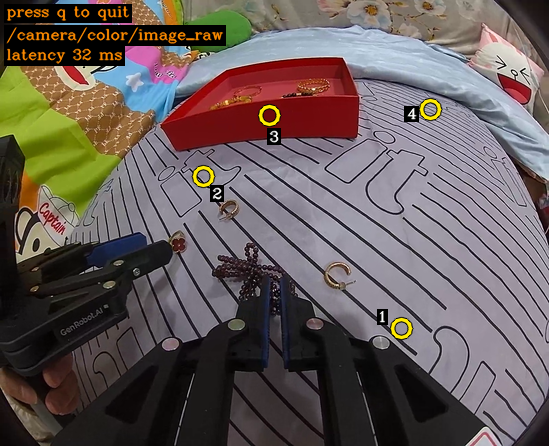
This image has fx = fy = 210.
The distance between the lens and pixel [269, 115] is 19.8 centimeters.
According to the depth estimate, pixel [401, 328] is 10.4 centimeters from the camera.
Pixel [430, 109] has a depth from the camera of 22.8 centimeters.
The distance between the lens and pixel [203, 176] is 21.5 centimeters.
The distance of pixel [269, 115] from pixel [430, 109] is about 26.5 centimeters.
